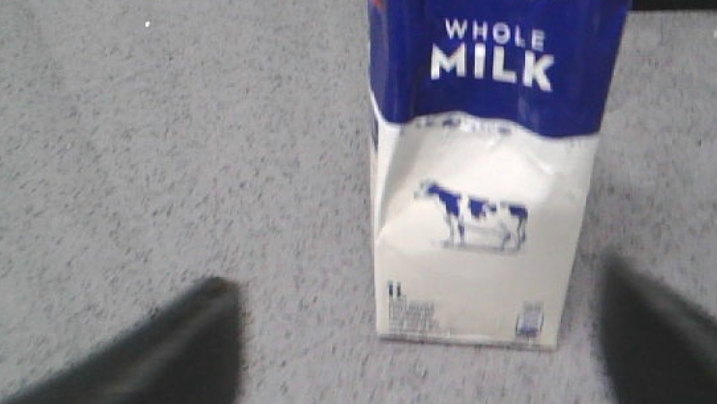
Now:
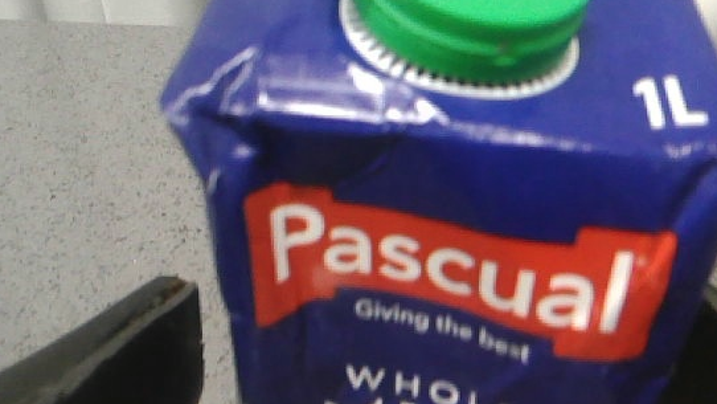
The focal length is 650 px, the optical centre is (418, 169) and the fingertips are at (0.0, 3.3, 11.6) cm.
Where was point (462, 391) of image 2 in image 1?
[511, 28]
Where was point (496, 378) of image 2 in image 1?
[530, 11]
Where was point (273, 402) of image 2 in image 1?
[405, 41]
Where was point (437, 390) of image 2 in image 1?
[497, 30]
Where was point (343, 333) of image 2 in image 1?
out of view
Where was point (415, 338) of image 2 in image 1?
out of view
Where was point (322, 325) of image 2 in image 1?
out of view
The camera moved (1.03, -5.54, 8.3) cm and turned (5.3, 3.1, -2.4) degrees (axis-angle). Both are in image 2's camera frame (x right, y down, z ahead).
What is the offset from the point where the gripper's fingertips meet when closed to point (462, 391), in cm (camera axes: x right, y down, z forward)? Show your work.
Match in image 1: (511, 28)
Lens distortion: small
Corrected for the turn = (511, 28) rotated by (-5.3, -3.1, 2.4) degrees = (479, 94)
Parallax in y = 94 - 391 = -297 px
Pixels from centre = 94 - 169 = -75 px
Depth = (focal length * move down - pixels from centre * move ahead) / parallax = (650 * (-5.54) - (-75) * 8.3) / (-297) = (-3601 - (-622.5)) / (-297) = -2978.5 / (-297) = 10.0 cm
Right of the camera = (x - centre x) * depth / focal length = (462 - 418) * 10.0 / 650 = 0.7 cm
Down from the camera = (y - centre y) * depth / focal length = (391 - 169) * 10.0 / 650 = 3.4 cm
Offset = (right, down, depth) - fingertips = (0.7, 3.4, 10.0) - (0.0, 3.3, 11.6) = (0.7, 0.1, -1.6) cm
Between the fingers? yes
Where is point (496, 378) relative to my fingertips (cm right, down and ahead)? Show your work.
Match in image 1: (530, 11)
Lens distortion: small
Corrected for the turn = (530, 11) rotated by (-5.3, -3.1, 2.4) degrees = (498, 78)
Parallax in y = 78 - 378 = -300 px
Pixels from centre = 78 - 169 = -91 px
Depth = (focal length * move down - pixels from centre * move ahead) / parallax = (650 * (-5.54) - (-91) * 8.3) / (-300) = (-3601 - (-755.3)) / (-300) = -2845.7 / (-300) = 9.5 cm
Right of the camera = (x - centre x) * depth / focal length = (496 - 418) * 9.5 / 650 = 1.1 cm
Down from the camera = (y - centre y) * depth / focal length = (378 - 169) * 9.5 / 650 = 3.1 cm
Offset = (right, down, depth) - fingertips = (1.1, 3.1, 9.5) - (0.0, 3.3, 11.6) = (1.1, -0.2, -2.1) cm
Between the fingers? maybe
